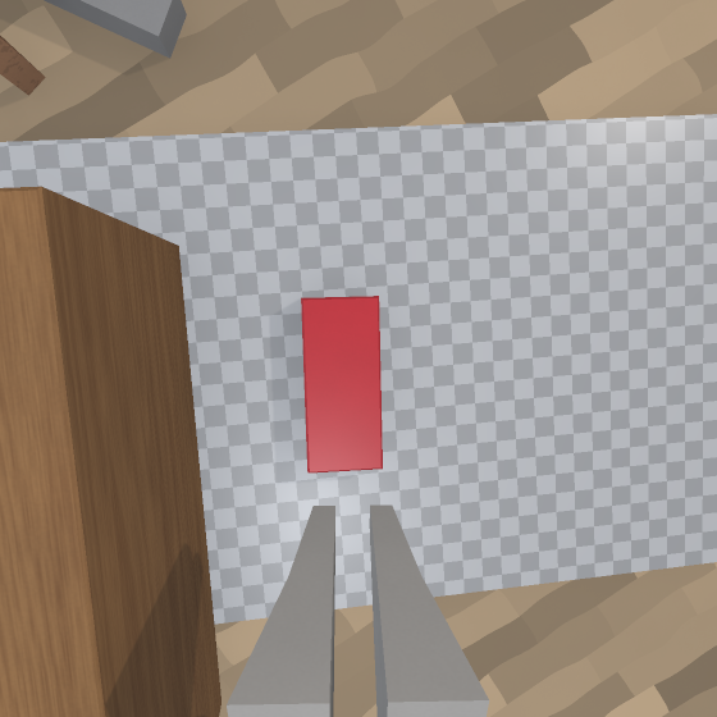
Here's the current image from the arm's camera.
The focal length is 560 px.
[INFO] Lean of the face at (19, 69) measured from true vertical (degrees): 0
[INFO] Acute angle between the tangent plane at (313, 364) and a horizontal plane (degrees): 0
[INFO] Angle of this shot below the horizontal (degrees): 81
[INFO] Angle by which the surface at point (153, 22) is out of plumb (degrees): 90
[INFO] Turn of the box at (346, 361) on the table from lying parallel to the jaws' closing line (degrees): 89
